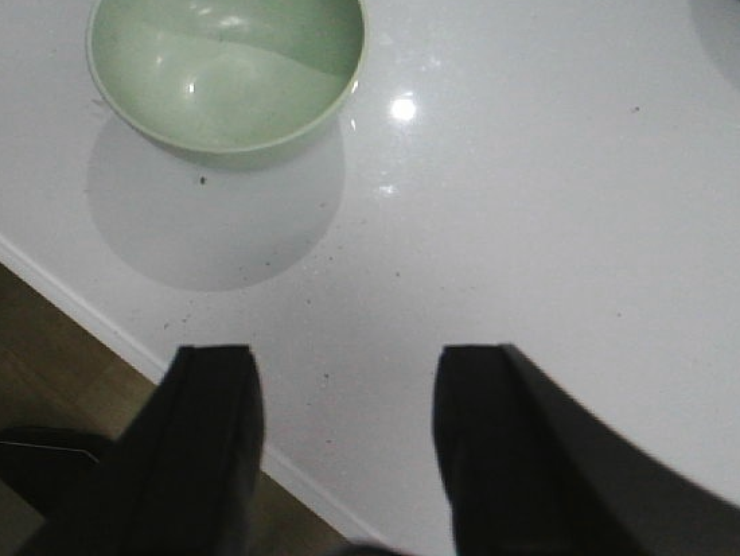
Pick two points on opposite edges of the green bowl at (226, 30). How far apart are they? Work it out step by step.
True size ≈ 12.8 cm
Edges: (86, 48), (363, 29)
Apparent size = √((363 - 86)² + (48 - 29)²) = 278 px
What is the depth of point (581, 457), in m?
0.079
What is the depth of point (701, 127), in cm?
37.4
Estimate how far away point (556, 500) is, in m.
0.078
